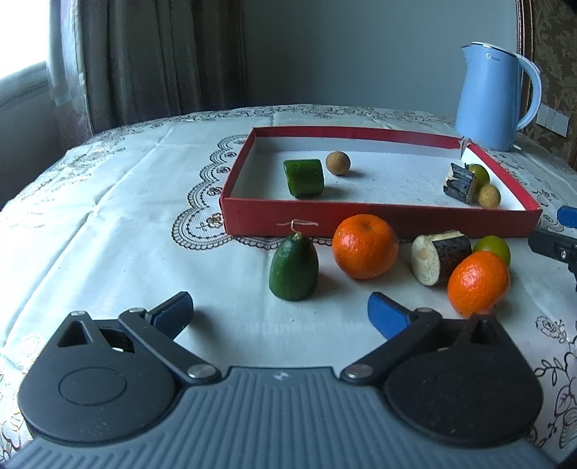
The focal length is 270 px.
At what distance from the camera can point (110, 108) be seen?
61.2 centimetres

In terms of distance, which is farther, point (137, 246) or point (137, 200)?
point (137, 200)

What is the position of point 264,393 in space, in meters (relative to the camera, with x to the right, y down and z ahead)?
(-0.004, 0.038, 0.054)

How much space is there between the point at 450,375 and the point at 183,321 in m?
0.122

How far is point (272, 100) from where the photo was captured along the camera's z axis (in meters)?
1.226

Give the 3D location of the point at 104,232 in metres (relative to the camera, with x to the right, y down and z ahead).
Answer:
(-0.172, 0.002, 0.221)

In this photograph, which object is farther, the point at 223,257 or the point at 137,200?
the point at 137,200

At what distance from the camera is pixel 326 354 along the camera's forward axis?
131 mm

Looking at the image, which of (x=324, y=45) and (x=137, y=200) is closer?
(x=137, y=200)

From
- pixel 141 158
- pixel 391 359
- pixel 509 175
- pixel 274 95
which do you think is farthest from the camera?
pixel 274 95

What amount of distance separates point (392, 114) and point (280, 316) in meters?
0.590

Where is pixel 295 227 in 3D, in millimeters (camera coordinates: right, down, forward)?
(10, -2, 199)

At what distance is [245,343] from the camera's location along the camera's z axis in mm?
138

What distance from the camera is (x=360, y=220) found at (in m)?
0.169

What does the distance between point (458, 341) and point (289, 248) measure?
0.102 m

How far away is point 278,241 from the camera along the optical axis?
0.207m

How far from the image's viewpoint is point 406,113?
1.946 ft

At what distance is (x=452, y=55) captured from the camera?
0.825m

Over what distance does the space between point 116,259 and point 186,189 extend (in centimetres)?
11.6

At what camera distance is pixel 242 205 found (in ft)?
0.624

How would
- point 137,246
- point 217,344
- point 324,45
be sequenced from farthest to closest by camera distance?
point 324,45 → point 137,246 → point 217,344

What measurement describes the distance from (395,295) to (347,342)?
0.160 ft

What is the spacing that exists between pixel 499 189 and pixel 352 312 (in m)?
0.270
